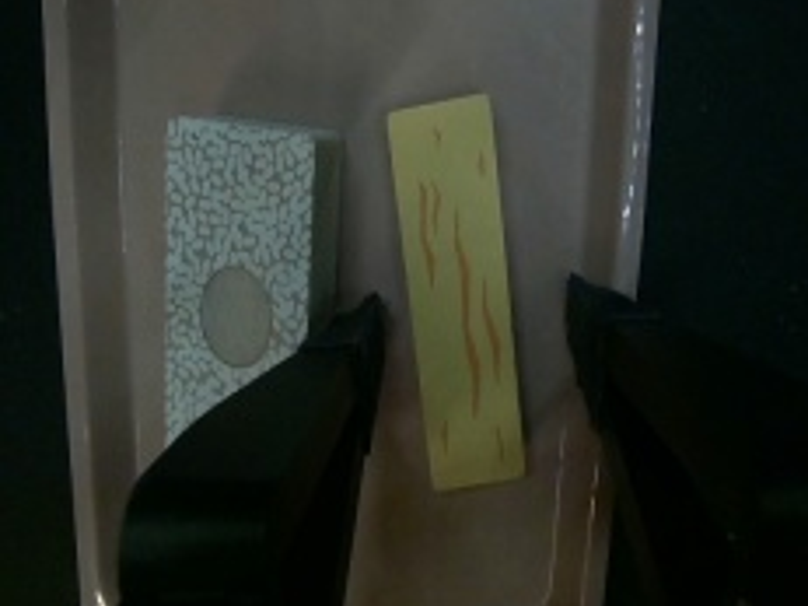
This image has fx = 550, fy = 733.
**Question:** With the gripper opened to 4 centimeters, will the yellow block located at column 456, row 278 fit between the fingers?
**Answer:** Yes.

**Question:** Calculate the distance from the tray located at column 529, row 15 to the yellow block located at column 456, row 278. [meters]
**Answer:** 0.054 meters.

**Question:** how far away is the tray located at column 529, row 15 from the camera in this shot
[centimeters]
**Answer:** 14.0 centimeters.

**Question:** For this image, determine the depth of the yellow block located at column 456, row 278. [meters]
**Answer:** 0.139 meters.

